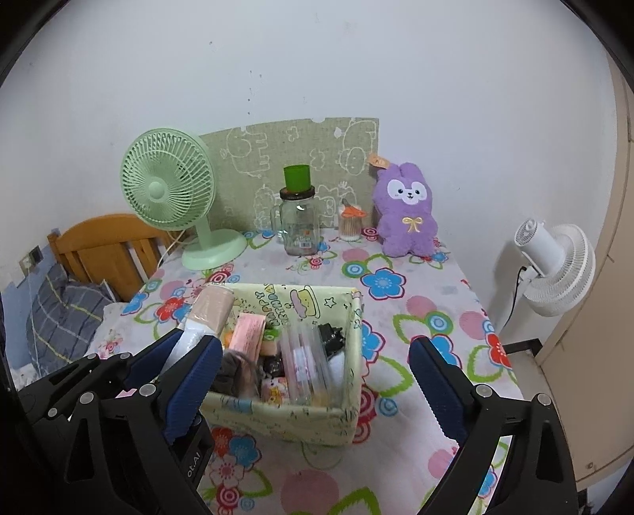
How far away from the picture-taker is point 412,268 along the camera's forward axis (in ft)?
1.52

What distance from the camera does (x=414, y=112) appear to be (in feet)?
1.47

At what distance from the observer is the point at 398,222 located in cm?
47.6

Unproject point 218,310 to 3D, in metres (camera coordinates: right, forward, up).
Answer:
(-0.063, 0.150, -0.026)

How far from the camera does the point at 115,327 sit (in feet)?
1.20

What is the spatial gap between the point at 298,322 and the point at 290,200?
0.25 m

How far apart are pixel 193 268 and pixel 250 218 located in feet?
0.70

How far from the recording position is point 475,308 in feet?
1.17

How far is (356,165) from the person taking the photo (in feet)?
1.78

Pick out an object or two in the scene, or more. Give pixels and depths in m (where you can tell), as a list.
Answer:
- pale yellow fabric basket (297, 416): 0.160 m
- purple plush bunny (405, 214): 0.471 m
- white circulating fan (554, 269)

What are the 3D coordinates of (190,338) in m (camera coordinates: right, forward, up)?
(-0.076, 0.130, -0.041)

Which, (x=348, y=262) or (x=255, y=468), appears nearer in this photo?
(x=255, y=468)

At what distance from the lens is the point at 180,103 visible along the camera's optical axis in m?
0.45

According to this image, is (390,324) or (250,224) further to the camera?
(250,224)

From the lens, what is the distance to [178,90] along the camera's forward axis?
1.400ft

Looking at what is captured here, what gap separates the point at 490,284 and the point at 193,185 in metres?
0.92

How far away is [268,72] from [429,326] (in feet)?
2.02

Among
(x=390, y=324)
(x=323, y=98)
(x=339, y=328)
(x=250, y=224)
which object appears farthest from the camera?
(x=250, y=224)
